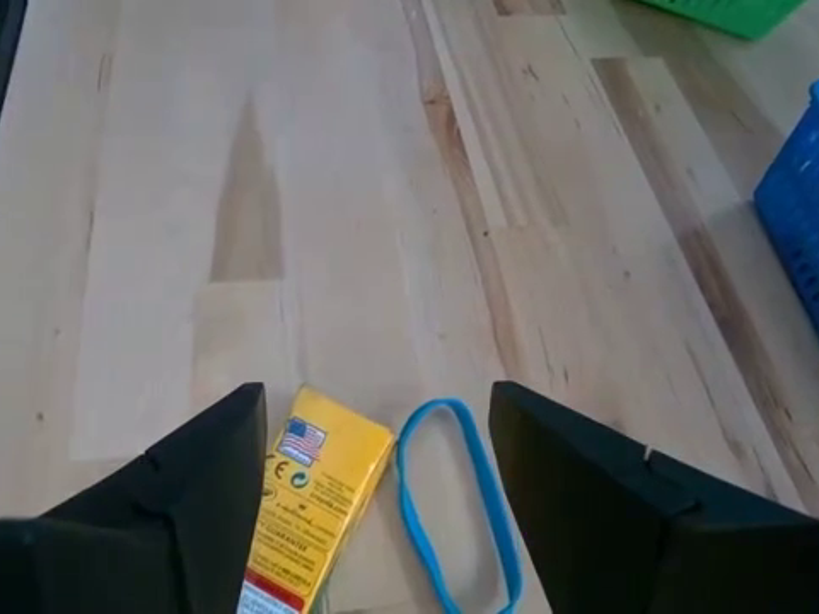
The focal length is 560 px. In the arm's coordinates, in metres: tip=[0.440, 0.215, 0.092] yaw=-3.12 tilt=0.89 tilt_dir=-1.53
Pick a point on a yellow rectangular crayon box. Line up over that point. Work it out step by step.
Yellow rectangular crayon box: at (328, 457)
Going straight down, the gripper lands at: (374, 494)
Offset right in the picture ≈ -0.015 m
Offset up in the picture ≈ 0.010 m
Picture right, in the arm's axes = (cos(yaw), sin(yaw)) = (cos(-3.12), sin(-3.12)) = (-1.000, -0.022)
Picture up, in the arm's axes = (-sin(yaw), cos(yaw)) = (0.022, -1.000)
Move = offset right * picture right + offset up * picture up = -0.015 * (-1.000, -0.022) + 0.010 * (0.022, -1.000) = (0.015, -0.010) m
Goal = tip + move = (0.440, 0.215) + (0.015, -0.010) = (0.455, 0.205) m
Length of the move = sqrt(0.015^2 + (-0.010)^2) = 0.018 m
Lined up already (within 0.02 m)? 0.018 < 0.02, so yes
